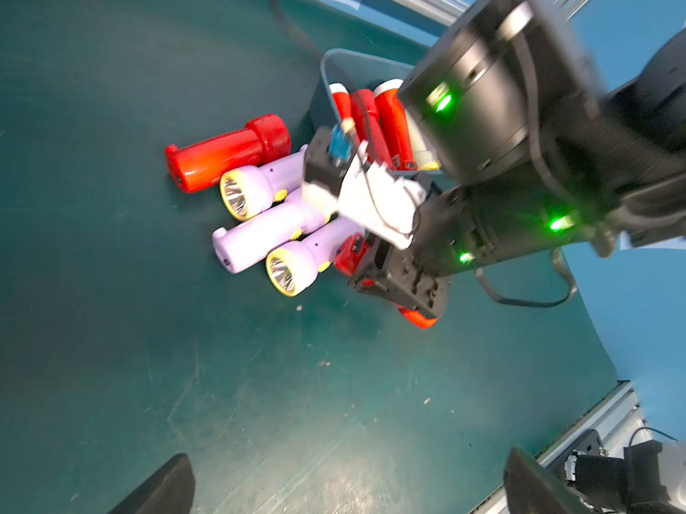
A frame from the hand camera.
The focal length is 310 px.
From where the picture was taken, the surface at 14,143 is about 9.9 inches away.
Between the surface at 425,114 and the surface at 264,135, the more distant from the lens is the surface at 264,135.
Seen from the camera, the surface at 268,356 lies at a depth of 11.4 inches.
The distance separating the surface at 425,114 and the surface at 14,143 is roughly 12.4 inches.
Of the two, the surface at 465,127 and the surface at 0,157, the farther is the surface at 0,157.
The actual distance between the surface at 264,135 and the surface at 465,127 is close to 9.5 inches.
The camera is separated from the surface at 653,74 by 5.4 inches.
